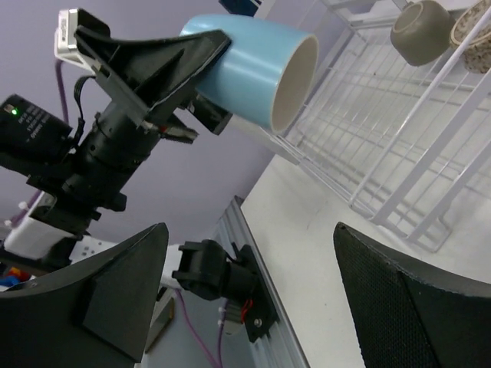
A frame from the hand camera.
**Question:** The rack at <382, 156> left of the gripper?
A) No
B) Yes
**Answer:** A) No

**Question:** fingertips to the speckled cup at <476, 57>, forward component along the tool axis only?
A) 21 cm
B) 12 cm
**Answer:** A) 21 cm

**Question:** What's the along-axis gap between the gripper tips and the rack at <382, 156>?
A) 15 cm
B) 10 cm
**Answer:** B) 10 cm

**Question:** Still short of the light blue cup at <259, 80> after the jaws advance 21 cm straight ahead?
A) Yes
B) No
**Answer:** B) No

**Question:** how far in front of the tool tip is the small grey-brown ceramic cup at <420, 34>, along the approach
A) 48 cm
B) 28 cm
**Answer:** B) 28 cm

